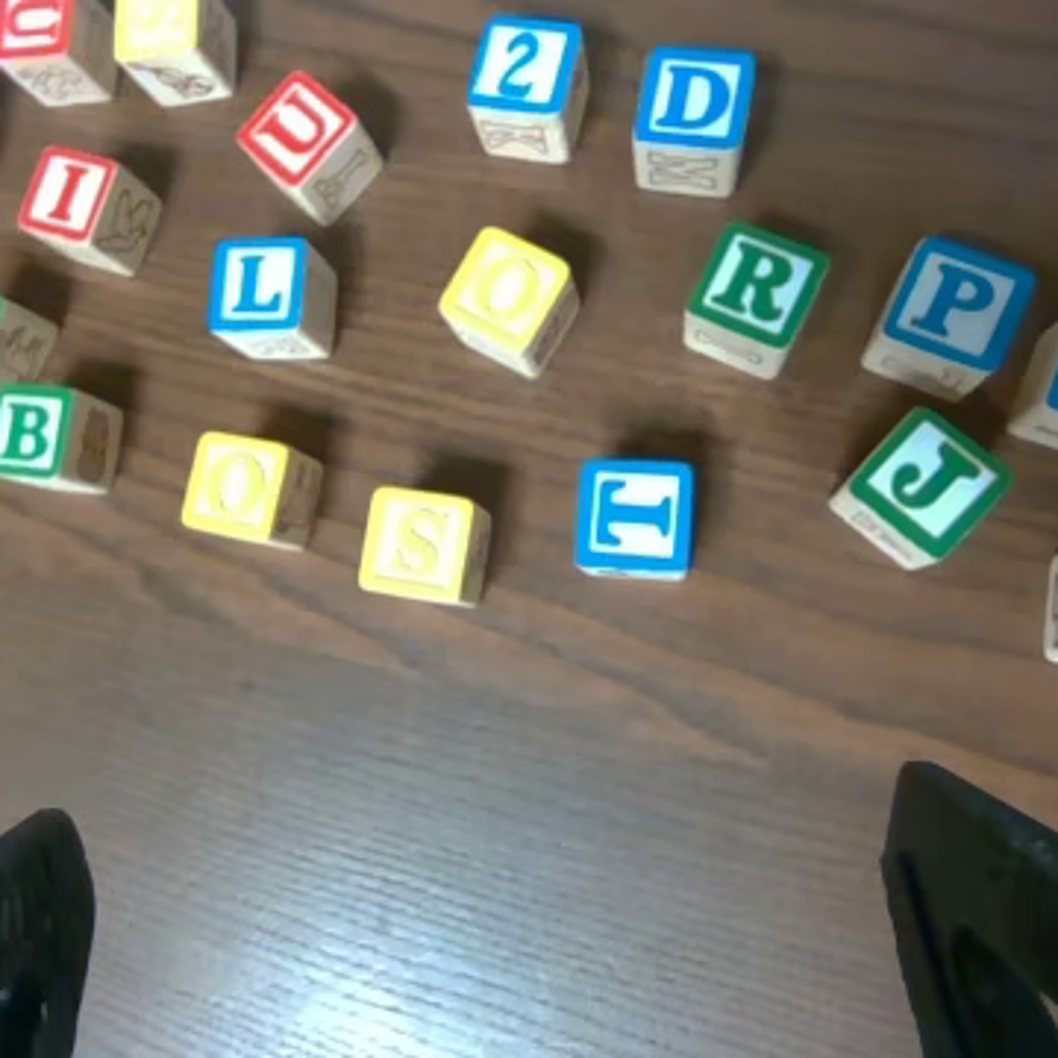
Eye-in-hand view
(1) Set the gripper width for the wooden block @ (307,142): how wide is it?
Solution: 4.0 centimetres
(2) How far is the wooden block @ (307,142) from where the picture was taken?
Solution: 29.7 centimetres
